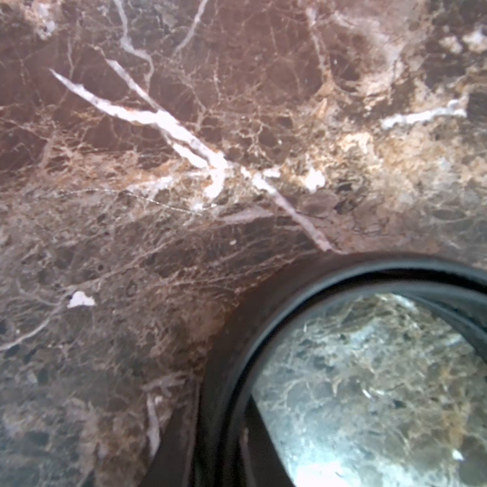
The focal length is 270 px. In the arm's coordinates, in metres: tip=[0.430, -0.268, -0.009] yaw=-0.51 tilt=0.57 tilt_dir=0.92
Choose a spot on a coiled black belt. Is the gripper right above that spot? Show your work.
Coiled black belt: at (484, 315)
Going straight down, the gripper lands at: (214, 392)
Offset right in the image ≈ 0.083 m
Offset up in the image ≈ 0.026 m
Image right, in the arm's axes = (cos(yaw), sin(yaw)) = (cos(-0.51), sin(-0.51)) = (0.873, -0.488)
Image up, in the arm's axes = (-sin(yaw), cos(yaw)) = (0.488, 0.873)
Move = offset right × image right + offset up × image up = 0.083 × (0.873, -0.488) + 0.026 × (0.488, 0.873) = (0.085, -0.018) m
Goal = tip + move = (0.430, -0.268) + (0.085, -0.018) = (0.515, -0.286) m
Length of the move = √(0.085² + (-0.018)²) = 0.087 m
Lined up (within 0.02 m)? 0.087 ≥ 0.02, so no
